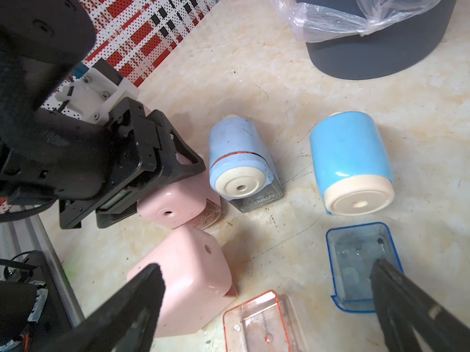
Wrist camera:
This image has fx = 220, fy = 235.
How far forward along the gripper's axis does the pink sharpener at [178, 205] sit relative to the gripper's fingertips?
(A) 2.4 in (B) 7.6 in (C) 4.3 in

C

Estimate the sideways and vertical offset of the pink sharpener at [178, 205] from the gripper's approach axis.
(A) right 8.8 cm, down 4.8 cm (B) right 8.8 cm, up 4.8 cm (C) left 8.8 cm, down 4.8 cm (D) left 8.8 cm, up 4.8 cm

C

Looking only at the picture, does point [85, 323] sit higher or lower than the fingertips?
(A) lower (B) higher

A

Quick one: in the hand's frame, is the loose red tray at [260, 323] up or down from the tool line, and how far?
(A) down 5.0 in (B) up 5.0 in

A

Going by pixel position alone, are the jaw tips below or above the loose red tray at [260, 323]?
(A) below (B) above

B

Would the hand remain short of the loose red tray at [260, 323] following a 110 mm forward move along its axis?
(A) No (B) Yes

A

